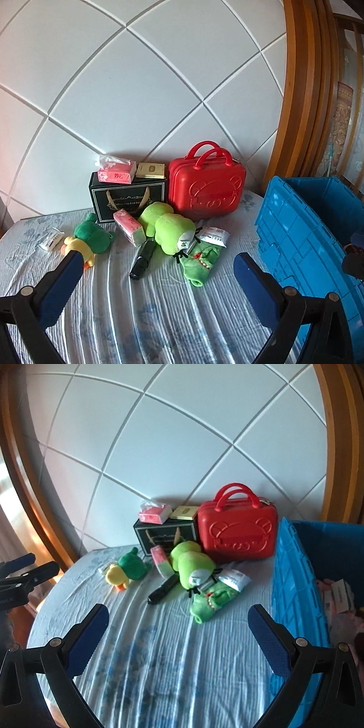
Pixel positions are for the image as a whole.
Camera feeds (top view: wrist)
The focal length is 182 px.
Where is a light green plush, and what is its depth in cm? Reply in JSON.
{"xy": [168, 228], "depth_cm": 56.3}
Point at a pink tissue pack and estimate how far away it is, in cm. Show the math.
Location: (129, 226)
Opposite edges: (118, 210), (143, 243)
Size in the image = sqrt((143 - 118)^2 + (243 - 210)^2) = 41 px
True size: about 14.5 cm
Depth = focal length * true size / size in the image = 182 * 14.5 / 41 = 64.4 cm
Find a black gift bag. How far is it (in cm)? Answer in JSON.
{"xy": [128, 201], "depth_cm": 66.8}
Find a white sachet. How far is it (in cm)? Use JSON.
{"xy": [212, 235], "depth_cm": 60.5}
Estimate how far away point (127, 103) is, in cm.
58.2
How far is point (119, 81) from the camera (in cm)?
52.4
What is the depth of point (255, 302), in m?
0.075
